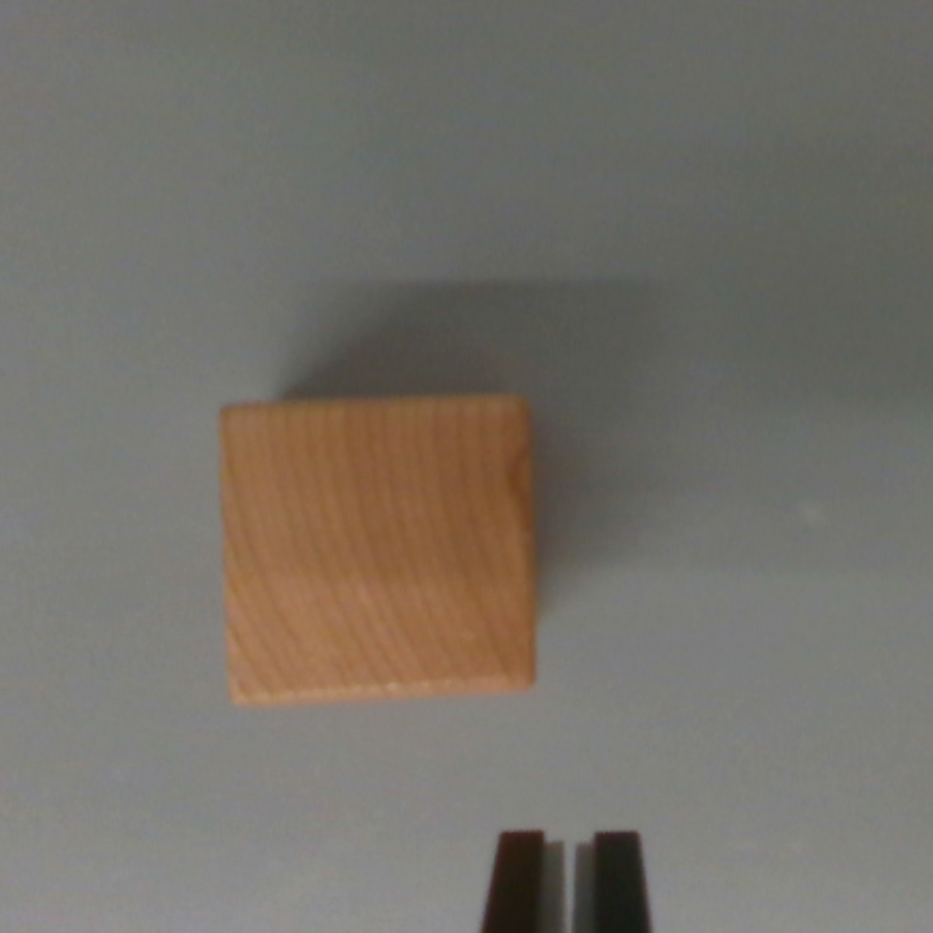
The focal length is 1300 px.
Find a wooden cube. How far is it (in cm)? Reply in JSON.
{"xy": [379, 548], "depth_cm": 18.7}
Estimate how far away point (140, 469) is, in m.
0.226
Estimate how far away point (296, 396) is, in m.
0.228
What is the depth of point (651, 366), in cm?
23.2
